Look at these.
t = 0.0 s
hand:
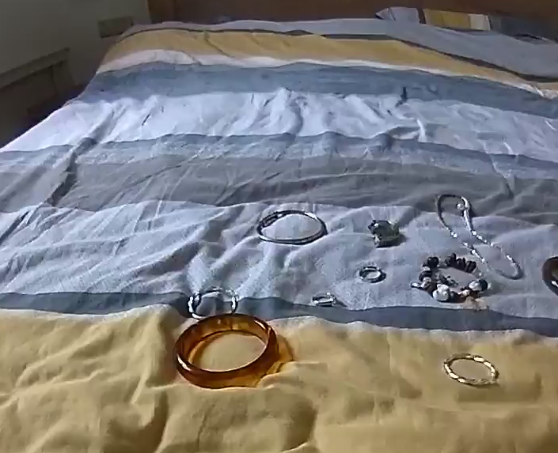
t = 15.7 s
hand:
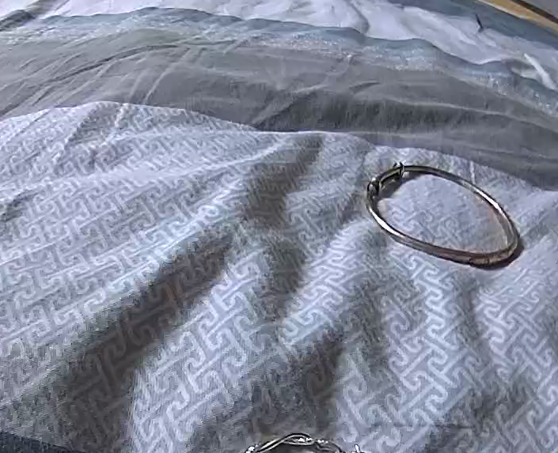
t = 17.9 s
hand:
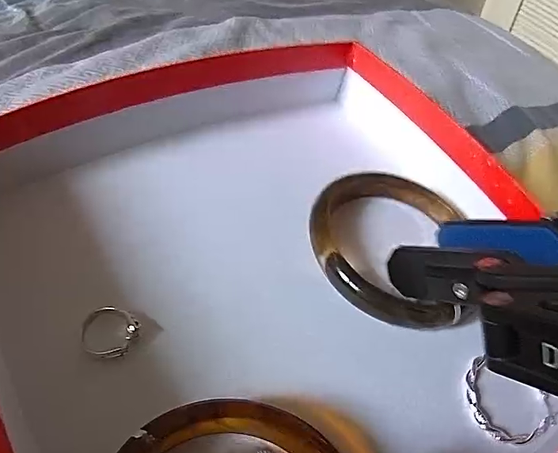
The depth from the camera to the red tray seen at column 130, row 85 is 8 inches.
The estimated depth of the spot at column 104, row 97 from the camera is 7 inches.
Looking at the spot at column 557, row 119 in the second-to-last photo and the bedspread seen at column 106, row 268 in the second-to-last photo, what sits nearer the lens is the bedspread seen at column 106, row 268 in the second-to-last photo.
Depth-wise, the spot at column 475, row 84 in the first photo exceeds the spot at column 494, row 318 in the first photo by 33 inches.
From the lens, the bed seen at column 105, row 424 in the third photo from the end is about 11 inches away.
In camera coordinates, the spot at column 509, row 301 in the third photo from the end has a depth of 15 inches.
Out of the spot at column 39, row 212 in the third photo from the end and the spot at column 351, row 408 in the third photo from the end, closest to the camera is the spot at column 351, row 408 in the third photo from the end.
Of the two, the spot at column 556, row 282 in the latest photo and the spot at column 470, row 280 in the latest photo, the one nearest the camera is the spot at column 556, row 282 in the latest photo.
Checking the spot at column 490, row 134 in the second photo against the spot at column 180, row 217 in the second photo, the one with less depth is the spot at column 180, row 217 in the second photo.
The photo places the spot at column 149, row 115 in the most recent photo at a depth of 8 inches.
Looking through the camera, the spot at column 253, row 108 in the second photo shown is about 10 inches away.
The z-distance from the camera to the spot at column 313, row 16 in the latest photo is 16 inches.
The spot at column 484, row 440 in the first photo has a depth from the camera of 10 inches.
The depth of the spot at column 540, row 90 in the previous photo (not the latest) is 17 inches.
